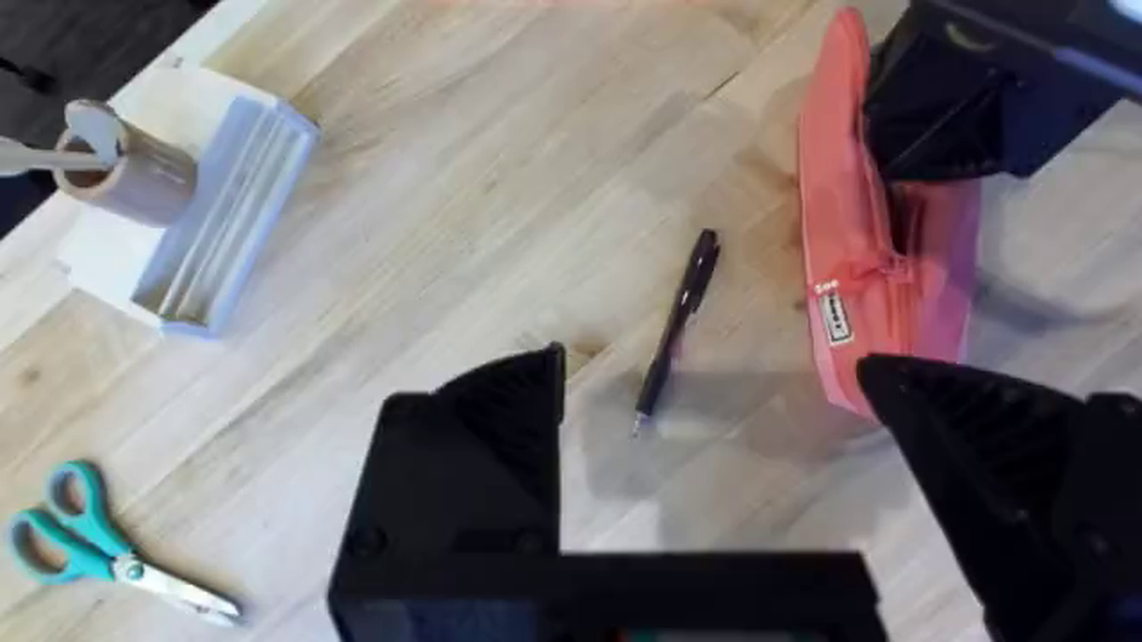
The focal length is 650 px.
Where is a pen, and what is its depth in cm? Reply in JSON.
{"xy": [675, 330], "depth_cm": 42.1}
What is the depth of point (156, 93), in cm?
48.5
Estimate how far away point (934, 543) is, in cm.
37.8
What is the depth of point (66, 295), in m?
0.53
